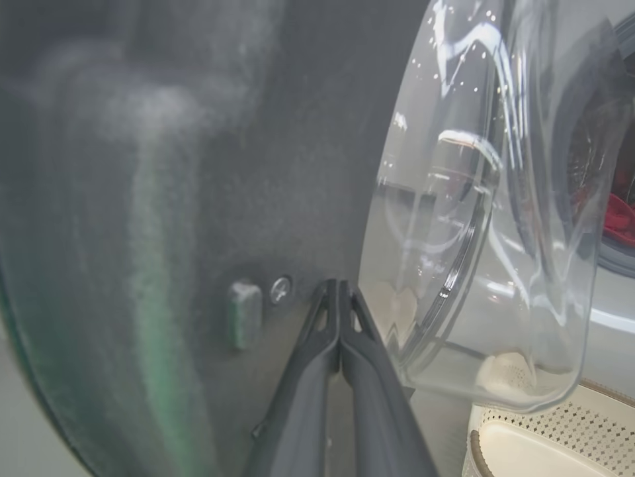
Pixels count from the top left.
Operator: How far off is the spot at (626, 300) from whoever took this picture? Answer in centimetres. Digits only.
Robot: 38.9
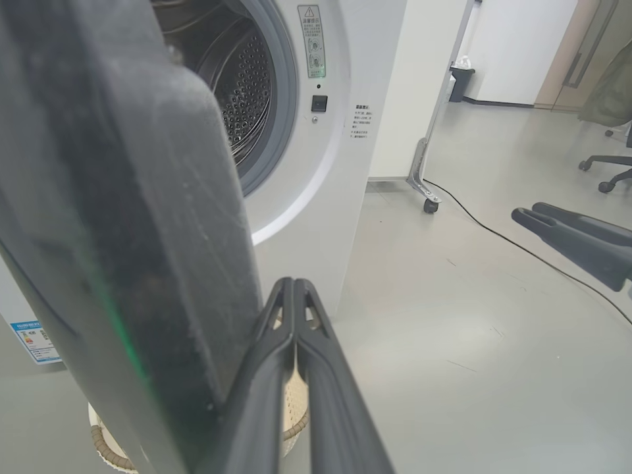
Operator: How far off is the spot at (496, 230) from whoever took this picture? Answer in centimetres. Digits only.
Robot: 112.7
